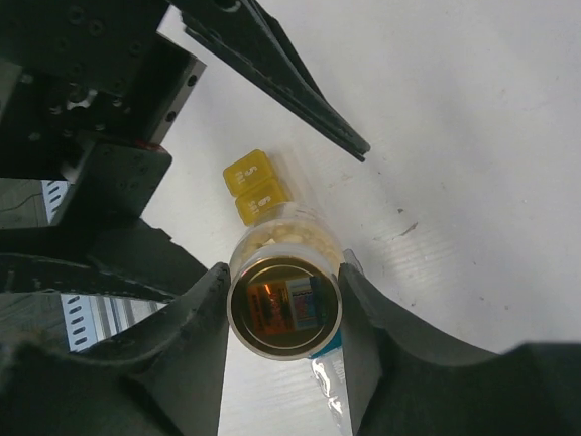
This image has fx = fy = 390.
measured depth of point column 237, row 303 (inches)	5.2
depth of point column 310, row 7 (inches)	14.4
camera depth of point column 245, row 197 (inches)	13.0
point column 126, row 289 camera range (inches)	6.3
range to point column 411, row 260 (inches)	11.8
